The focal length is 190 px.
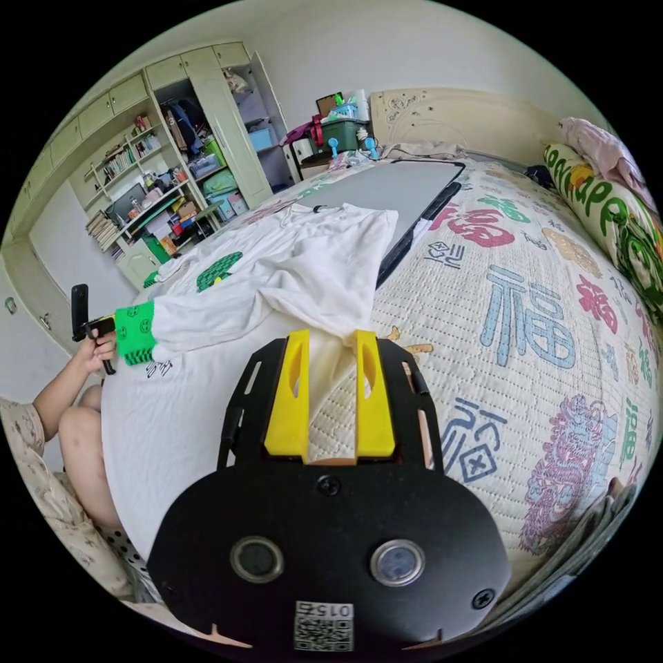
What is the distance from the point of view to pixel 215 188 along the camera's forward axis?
2228 mm

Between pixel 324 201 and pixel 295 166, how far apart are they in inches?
96.78

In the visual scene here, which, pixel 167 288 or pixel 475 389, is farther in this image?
pixel 167 288

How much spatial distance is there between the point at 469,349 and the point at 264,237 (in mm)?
592

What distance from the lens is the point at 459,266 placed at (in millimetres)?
284

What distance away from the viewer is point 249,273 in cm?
40.8

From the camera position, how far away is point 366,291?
0.272 meters

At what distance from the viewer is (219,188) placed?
7.399 feet

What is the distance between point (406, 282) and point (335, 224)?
272 mm

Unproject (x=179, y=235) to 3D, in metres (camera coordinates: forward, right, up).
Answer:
(2.470, -2.638, 1.802)

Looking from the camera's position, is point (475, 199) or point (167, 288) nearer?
point (475, 199)

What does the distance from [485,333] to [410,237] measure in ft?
0.855

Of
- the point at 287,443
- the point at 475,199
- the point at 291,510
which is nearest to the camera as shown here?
the point at 291,510

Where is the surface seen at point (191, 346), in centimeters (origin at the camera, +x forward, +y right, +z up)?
(30.5, -25.9, -1.3)

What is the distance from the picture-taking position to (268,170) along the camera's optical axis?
271.2 cm

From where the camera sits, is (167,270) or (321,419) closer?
(321,419)

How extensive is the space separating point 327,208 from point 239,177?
3.134 meters

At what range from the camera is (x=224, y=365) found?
26.0 centimetres

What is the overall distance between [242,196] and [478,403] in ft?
12.767

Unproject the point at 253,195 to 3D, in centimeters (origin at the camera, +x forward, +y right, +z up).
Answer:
(263.2, -134.7, 246.0)

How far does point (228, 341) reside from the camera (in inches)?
11.39

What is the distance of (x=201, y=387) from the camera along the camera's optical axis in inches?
9.79

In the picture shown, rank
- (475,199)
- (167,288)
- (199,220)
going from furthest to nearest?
(199,220) → (167,288) → (475,199)
